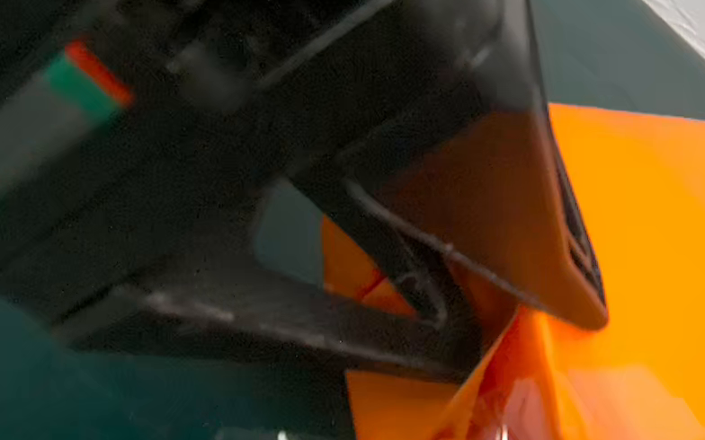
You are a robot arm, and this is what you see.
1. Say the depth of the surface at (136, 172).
70 mm
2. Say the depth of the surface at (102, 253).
79 mm
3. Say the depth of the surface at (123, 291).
83 mm
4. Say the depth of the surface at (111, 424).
161 mm
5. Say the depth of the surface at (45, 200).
74 mm
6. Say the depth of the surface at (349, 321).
106 mm
